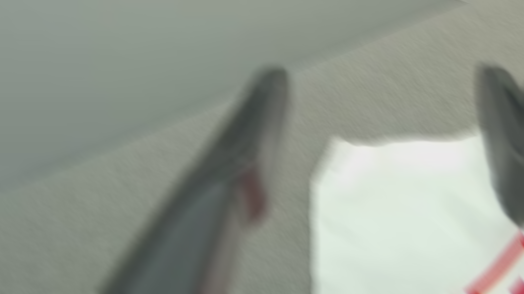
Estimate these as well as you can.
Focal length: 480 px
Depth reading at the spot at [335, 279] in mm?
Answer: 244 mm
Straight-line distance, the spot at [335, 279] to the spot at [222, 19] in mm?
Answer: 374 mm
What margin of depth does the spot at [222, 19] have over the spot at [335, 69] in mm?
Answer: 187 mm
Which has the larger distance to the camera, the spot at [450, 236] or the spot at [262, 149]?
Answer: The spot at [450, 236]
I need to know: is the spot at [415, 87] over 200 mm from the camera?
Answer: Yes
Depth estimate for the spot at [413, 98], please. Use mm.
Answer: 310 mm
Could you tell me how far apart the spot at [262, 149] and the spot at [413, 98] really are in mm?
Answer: 246 mm
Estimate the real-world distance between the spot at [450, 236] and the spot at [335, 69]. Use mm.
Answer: 164 mm
